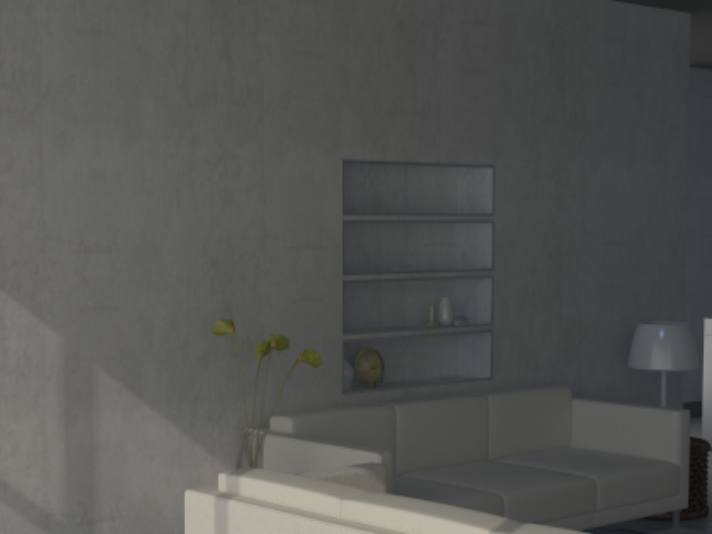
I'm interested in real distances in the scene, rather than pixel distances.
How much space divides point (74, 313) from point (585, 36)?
3118mm

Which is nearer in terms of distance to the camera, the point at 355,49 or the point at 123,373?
the point at 123,373

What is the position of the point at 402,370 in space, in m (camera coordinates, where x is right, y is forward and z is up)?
(0.21, 6.80, -0.47)

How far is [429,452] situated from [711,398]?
136 inches

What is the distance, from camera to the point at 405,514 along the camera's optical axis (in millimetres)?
3939

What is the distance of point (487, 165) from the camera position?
269 inches

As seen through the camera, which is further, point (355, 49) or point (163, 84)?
point (355, 49)

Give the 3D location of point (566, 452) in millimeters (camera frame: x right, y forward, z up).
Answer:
(948, 6670, -835)

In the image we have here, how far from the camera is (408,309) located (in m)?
6.82

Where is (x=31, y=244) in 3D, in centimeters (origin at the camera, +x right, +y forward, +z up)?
(-115, 527, 8)

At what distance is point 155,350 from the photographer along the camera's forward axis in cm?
563

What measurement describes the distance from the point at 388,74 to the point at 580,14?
4.33 feet

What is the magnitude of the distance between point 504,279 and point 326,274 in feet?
3.61

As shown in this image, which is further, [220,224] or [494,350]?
[494,350]

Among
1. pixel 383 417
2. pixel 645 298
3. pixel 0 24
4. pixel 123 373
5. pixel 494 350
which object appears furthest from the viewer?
pixel 645 298

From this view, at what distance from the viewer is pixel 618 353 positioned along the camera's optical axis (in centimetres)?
753

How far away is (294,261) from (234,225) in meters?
0.34

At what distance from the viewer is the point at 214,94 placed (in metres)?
5.79

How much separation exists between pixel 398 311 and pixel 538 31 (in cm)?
149

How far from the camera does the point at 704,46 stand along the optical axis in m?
9.32

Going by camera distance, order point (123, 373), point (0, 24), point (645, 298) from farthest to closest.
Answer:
point (645, 298) > point (123, 373) > point (0, 24)

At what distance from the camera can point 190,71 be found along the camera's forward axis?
571 centimetres

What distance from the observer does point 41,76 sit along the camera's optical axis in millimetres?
5281
